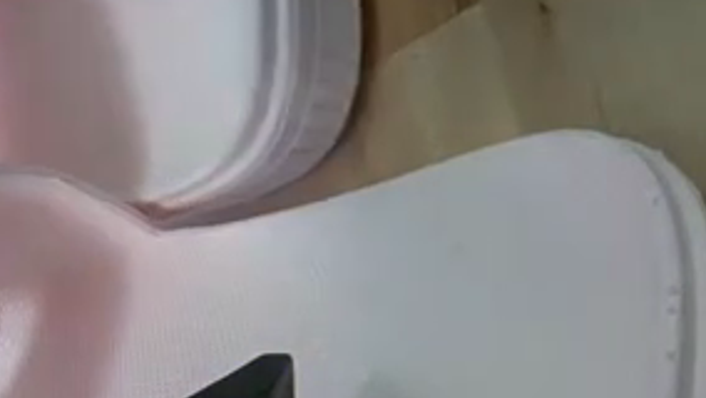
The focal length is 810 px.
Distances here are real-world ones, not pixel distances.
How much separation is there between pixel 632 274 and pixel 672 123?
33mm

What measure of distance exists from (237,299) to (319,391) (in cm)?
3.3

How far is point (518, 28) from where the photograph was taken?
0.136 metres

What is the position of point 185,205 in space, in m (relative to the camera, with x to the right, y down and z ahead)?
(-0.035, 0.002, 0.178)

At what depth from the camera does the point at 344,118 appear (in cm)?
16.3

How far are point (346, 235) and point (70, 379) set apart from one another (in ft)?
0.232

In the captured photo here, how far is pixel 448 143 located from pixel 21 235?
89 millimetres

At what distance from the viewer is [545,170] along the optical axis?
115mm

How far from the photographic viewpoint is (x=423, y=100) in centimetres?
15.3

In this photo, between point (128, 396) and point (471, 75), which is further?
point (128, 396)

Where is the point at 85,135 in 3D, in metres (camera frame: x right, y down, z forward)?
(-0.062, -0.014, 0.199)

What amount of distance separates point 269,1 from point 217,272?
53 millimetres

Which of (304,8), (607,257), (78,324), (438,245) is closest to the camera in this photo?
(607,257)

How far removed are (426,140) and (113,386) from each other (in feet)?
0.266

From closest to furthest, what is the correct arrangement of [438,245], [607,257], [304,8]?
[607,257] < [438,245] < [304,8]

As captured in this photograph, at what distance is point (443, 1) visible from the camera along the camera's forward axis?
14.7 cm

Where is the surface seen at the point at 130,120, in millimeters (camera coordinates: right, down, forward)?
(-49, -17, 189)

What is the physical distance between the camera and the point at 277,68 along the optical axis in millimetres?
154

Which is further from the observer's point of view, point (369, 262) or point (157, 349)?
point (157, 349)

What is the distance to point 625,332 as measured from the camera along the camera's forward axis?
0.306 ft

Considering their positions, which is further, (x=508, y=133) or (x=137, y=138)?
(x=137, y=138)

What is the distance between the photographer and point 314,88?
0.156m

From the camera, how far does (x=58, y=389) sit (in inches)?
6.71
